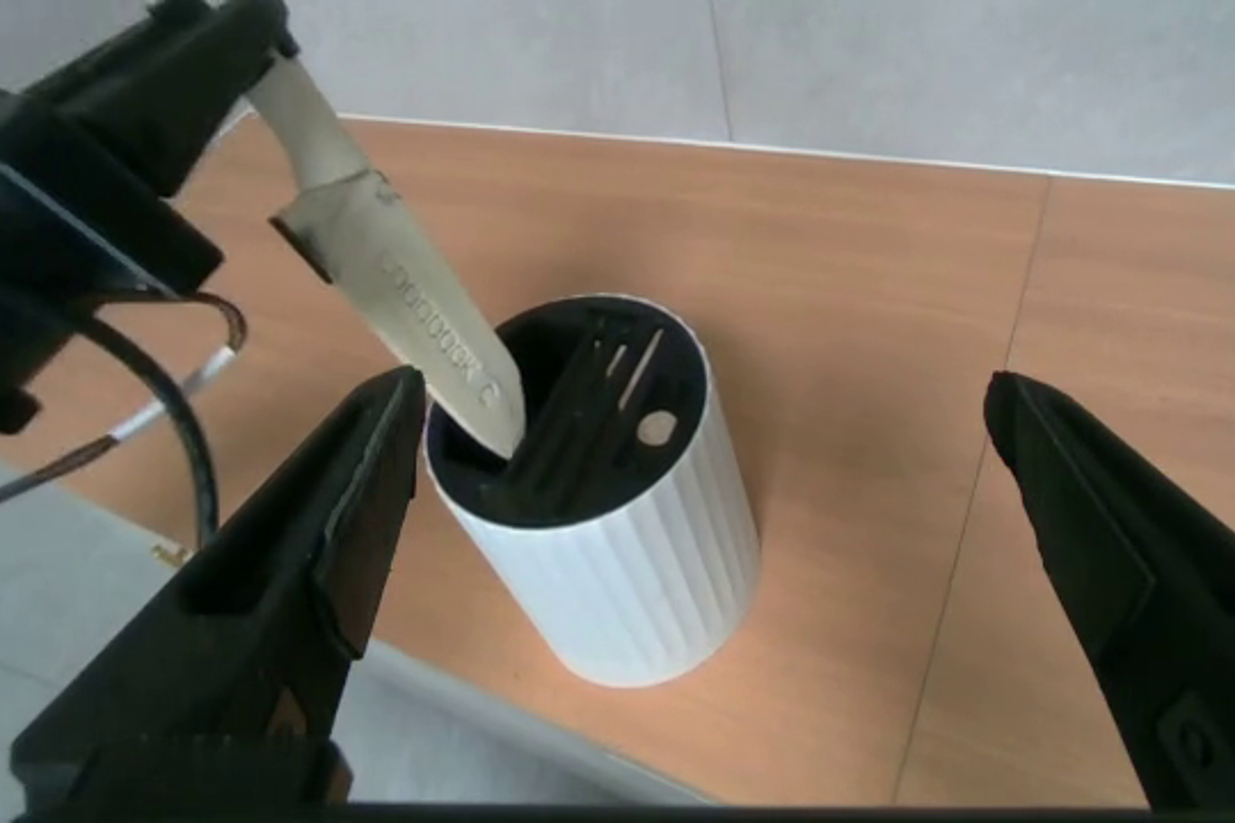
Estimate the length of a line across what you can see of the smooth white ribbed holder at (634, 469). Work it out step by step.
Physical span: about 13.9 cm
Edges: (497, 570), (719, 408)
Span in pixels = sqrt((719 - 497)^2 + (570 - 408)^2) = 275 px
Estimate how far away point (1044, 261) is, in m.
0.634
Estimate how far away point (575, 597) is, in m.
0.389
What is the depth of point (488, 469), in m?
0.381
